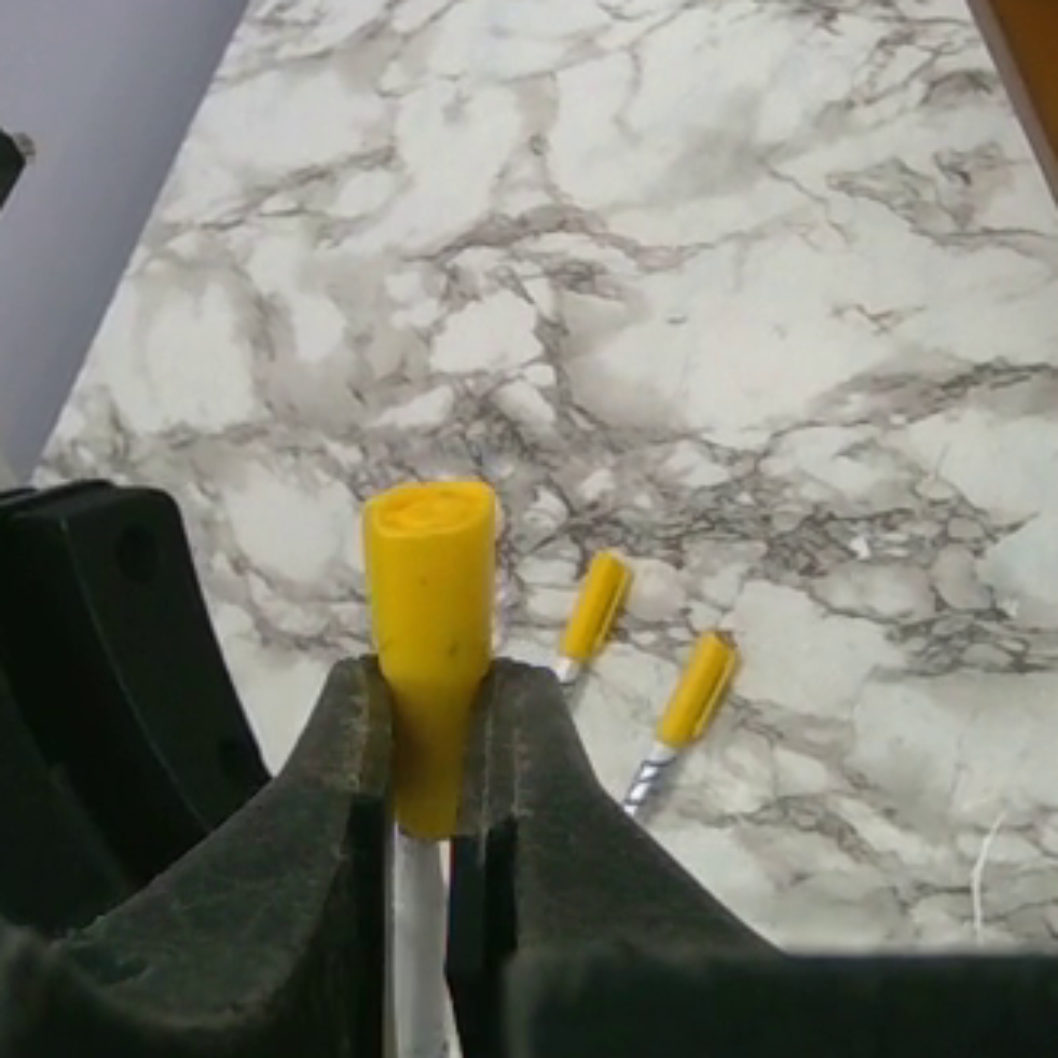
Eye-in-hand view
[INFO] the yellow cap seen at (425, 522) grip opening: 1.1 centimetres
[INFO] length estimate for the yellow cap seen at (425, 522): 3.3 centimetres
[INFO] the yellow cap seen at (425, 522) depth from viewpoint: 13.1 centimetres
